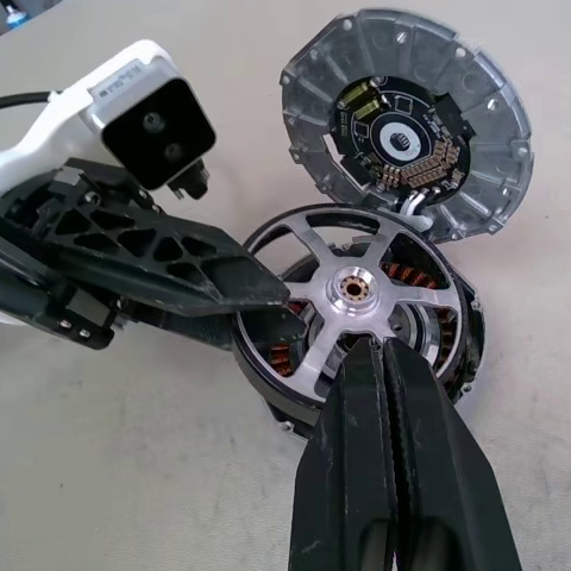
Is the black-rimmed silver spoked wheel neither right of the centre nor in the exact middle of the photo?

No.

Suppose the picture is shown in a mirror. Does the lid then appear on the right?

No.

